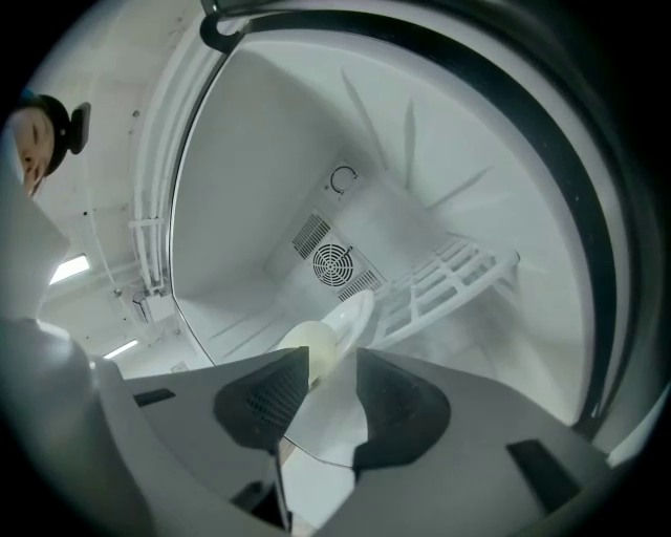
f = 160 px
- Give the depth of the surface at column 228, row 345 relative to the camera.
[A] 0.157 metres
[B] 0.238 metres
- B
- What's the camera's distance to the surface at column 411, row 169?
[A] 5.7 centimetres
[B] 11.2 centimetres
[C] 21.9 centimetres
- B
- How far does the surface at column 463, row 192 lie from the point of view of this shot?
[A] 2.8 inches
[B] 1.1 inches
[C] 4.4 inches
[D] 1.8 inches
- A
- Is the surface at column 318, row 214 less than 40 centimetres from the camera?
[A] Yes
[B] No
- A
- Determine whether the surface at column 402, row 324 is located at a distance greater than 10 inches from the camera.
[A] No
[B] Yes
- A
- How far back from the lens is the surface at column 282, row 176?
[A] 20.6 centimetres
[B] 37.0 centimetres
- A
